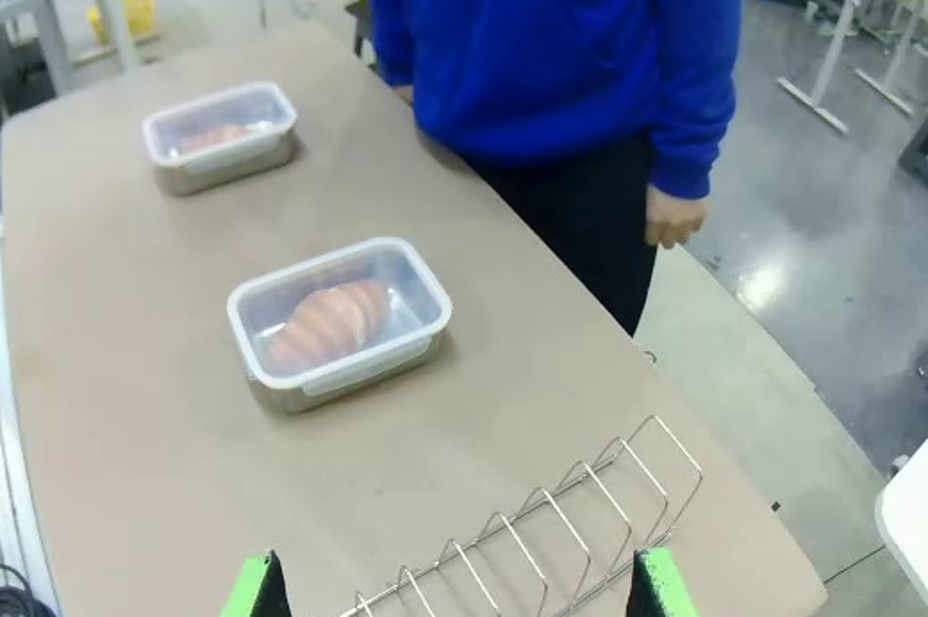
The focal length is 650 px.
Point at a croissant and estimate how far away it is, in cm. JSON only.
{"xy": [336, 320], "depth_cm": 62.8}
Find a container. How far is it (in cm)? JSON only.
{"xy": [416, 305], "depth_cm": 64.6}
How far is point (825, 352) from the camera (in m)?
1.782
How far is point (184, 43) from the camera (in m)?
2.870
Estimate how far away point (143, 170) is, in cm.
80.3
